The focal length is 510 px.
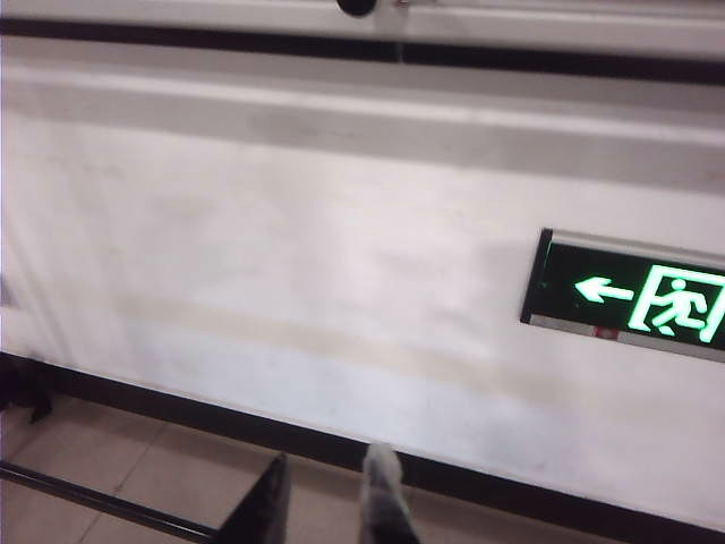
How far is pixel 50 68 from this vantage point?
667 millimetres

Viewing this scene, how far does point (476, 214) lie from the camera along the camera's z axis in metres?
0.630

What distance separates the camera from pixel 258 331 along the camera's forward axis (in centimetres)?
88.3

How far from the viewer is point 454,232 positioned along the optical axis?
65.5 cm

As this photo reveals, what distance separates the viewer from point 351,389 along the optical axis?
913 mm

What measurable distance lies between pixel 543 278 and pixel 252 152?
409 millimetres

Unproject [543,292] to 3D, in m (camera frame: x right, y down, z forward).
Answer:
(0.231, 0.030, 0.683)

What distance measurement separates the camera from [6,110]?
2.410 ft

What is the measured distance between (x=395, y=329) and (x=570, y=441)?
34.8 centimetres

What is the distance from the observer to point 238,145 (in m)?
0.660

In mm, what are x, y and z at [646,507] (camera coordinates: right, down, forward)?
(486, 415, 905)

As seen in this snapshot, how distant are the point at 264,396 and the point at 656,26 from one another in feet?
3.022

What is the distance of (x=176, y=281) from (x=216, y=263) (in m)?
0.104

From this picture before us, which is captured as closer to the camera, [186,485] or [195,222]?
[195,222]

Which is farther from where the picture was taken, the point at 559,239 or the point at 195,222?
the point at 195,222

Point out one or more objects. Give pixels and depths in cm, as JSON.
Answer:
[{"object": "floor", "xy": [112, 465], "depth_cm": 113.4}]

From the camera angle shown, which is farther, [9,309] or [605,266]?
[9,309]

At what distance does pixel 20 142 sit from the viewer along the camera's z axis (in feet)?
2.510
